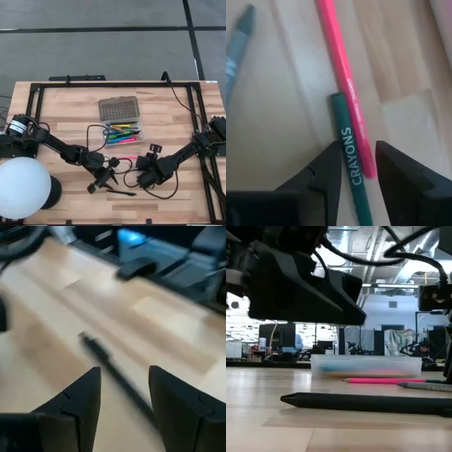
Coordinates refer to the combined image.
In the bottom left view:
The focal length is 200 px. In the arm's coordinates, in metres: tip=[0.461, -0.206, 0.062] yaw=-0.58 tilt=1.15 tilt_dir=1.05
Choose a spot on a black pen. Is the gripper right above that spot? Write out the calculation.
Black pen: pixel (112, 367)
Where the gripper would land: (132, 424)
Error right in the image ~ -0.014 m
Error up in the image ~ 0.052 m
Image right, in the arm's axes = (cos(yaw), sin(yaw)) = (cos(-0.58), sin(-0.58)) = (0.836, -0.548)
Image up, in the arm's axes = (-sin(yaw), cos(yaw)) = (0.548, 0.836)
Move = error right * image right + error up * image up = -0.014 * (0.836, -0.548) + 0.052 * (0.548, 0.836) = (0.017, 0.051) m
New position = tip + move = (0.461, -0.206) + (0.017, 0.051) = (0.478, -0.155) m
Distance to move = sqrt(0.017**2 + 0.051**2) = 0.054 m
Lined up (within 0.02 m)? 0.054 >= 0.02, so no
